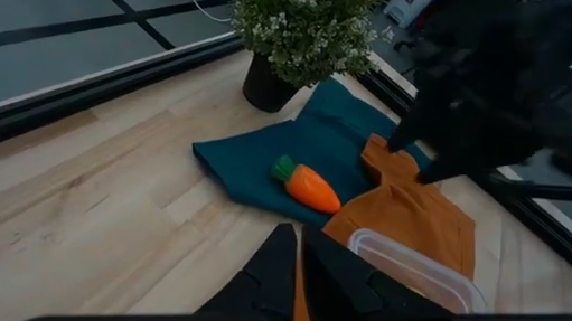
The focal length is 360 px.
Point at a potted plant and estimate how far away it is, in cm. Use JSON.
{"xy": [301, 24], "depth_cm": 38.2}
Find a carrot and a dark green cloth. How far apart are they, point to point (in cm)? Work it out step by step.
Carrot: pixel (309, 189), depth ≈ 40.3 cm
Dark green cloth: pixel (321, 139), depth ≈ 52.1 cm
Gap in the image plane ≈ 7.7 cm
Depth gap = 52.1 - 40.3 = 11.8 cm
Distance = sqrt(gap in the image plane^2 + depth gap^2) = sqrt(7.7^2 + 11.8^2) = 14.1 cm
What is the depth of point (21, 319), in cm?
24.2
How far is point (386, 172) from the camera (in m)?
0.53
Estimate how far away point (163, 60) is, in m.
0.45
